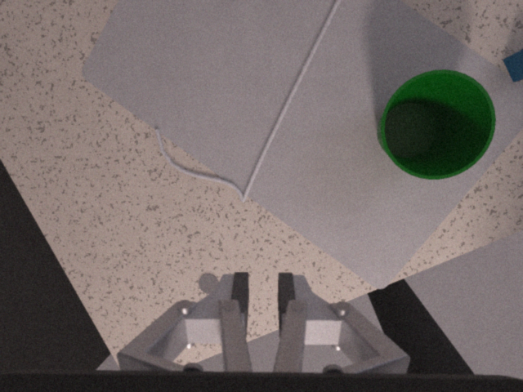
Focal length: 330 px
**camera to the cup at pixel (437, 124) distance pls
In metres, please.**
0.34 metres

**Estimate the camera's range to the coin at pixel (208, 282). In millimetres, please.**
406 millimetres

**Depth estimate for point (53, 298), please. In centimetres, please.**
61 centimetres

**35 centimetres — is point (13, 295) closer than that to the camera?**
no

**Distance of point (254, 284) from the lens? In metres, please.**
0.40 metres

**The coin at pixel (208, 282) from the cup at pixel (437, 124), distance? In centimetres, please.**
31 centimetres

